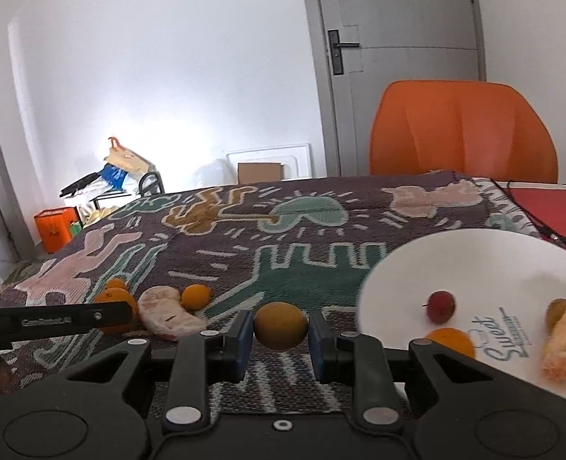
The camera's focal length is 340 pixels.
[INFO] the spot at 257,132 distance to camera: 1.8 m
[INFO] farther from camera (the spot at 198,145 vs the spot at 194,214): the spot at 198,145
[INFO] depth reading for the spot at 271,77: 1.6 m
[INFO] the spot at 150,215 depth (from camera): 0.5 m
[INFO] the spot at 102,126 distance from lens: 1.9 m
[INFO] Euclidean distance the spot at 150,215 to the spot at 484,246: 0.5 m
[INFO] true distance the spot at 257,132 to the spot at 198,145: 0.4 m
